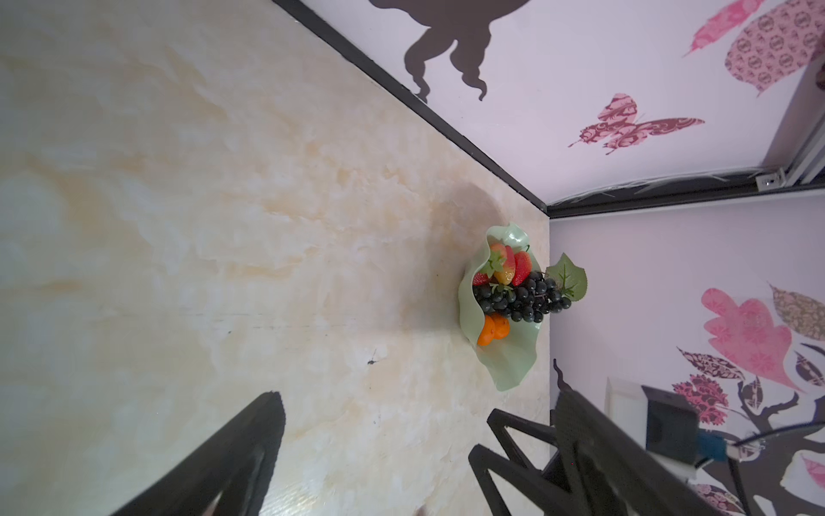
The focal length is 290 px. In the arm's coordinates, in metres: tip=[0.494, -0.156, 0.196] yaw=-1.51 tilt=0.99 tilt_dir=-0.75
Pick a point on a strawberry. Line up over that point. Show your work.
Strawberry: at (522, 259)
Where the gripper would land: (233, 345)
Offset right in the picture ≈ 0.378 m
Offset up in the picture ≈ 0.082 m
Picture right, in the arm's axes = (cos(yaw), sin(yaw)) = (cos(-1.51), sin(-1.51)) = (0.061, -0.998)
Picture up, in the arm's axes = (-sin(yaw), cos(yaw)) = (0.998, 0.061)
Move = offset right × picture right + offset up × picture up = 0.378 × (0.061, -0.998) + 0.082 × (0.998, 0.061) = (0.105, -0.372) m
Goal = tip + move = (0.494, -0.156) + (0.105, -0.372) = (0.599, -0.528) m
Length of the move = √(0.105² + (-0.372)²) = 0.387 m
Lined up already (within 0.02 m)? 0.387 ≥ 0.02, so no
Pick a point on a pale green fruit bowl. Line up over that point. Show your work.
Pale green fruit bowl: at (508, 357)
Where the gripper would land: (233, 345)
Offset right in the picture ≈ 0.377 m
Offset up in the picture ≈ -0.062 m
Picture right, in the arm's axes = (cos(yaw), sin(yaw)) = (cos(-1.51), sin(-1.51)) = (0.061, -0.998)
Picture up, in the arm's axes = (-sin(yaw), cos(yaw)) = (0.998, 0.061)
Move = offset right × picture right + offset up × picture up = 0.377 × (0.061, -0.998) + (-0.062) × (0.998, 0.061) = (-0.039, -0.380) m
Goal = tip + move = (0.494, -0.156) + (-0.039, -0.380) = (0.455, -0.536) m
Length of the move = √((-0.039)² + (-0.380)²) = 0.382 m
Lined up already (within 0.02 m)? 0.382 ≥ 0.02, so no
